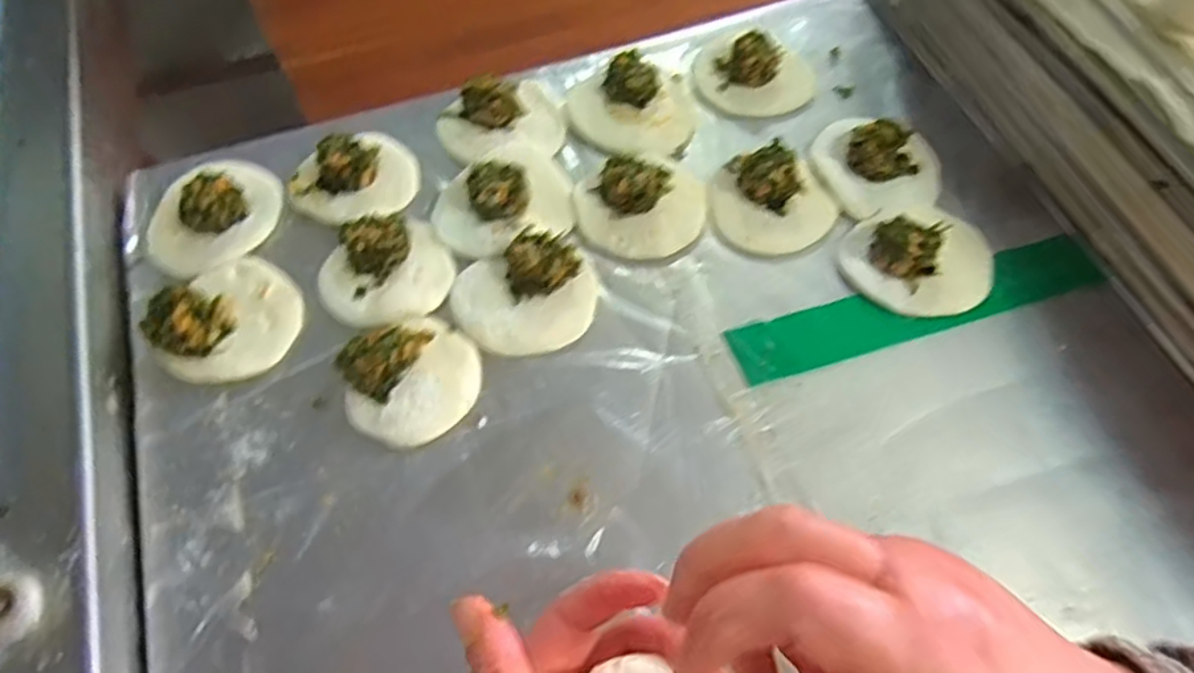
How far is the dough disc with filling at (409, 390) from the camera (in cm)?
47.4
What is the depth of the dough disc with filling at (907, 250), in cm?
51.8
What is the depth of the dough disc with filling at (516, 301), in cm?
50.6
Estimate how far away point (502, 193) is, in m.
0.533
